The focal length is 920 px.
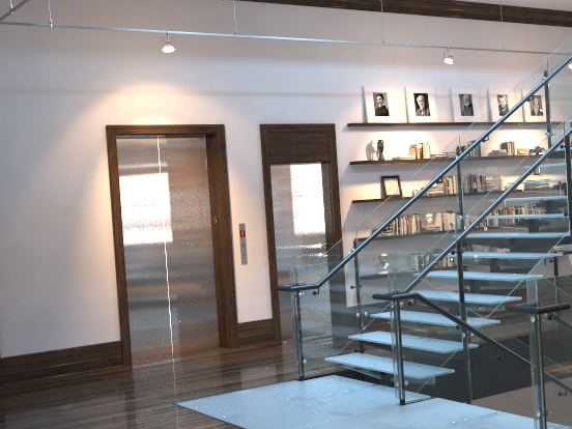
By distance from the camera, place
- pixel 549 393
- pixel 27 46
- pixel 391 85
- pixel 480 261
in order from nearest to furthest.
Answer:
1. pixel 549 393
2. pixel 480 261
3. pixel 27 46
4. pixel 391 85

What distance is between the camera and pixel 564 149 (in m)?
8.66

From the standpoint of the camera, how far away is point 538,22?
13.9m

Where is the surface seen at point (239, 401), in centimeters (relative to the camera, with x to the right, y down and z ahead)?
(-40, 165, 812)

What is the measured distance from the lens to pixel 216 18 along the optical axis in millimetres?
11100

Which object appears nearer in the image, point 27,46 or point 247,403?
point 247,403

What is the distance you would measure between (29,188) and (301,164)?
11.6ft

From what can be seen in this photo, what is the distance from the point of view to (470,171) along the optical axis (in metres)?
10.0

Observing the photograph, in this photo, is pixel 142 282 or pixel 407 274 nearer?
pixel 407 274

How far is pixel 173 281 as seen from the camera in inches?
435

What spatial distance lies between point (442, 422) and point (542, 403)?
36.9 inches

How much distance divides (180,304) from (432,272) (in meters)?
4.19

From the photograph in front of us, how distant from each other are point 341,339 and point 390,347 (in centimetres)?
52

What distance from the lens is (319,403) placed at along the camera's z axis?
25.6 feet

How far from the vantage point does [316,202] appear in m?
12.0

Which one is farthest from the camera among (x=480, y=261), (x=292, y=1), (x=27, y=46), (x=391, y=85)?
(x=391, y=85)

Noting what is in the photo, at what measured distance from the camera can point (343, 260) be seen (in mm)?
9010

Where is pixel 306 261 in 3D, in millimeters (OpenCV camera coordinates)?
(266, 613, 11919)

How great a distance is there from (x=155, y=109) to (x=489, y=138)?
12.5 ft

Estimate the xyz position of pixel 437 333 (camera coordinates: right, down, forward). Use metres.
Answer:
(1.29, 1.01, 7.70)

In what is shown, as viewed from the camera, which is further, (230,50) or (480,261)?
(230,50)

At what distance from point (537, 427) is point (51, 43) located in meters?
6.62

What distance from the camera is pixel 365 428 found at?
6840 mm
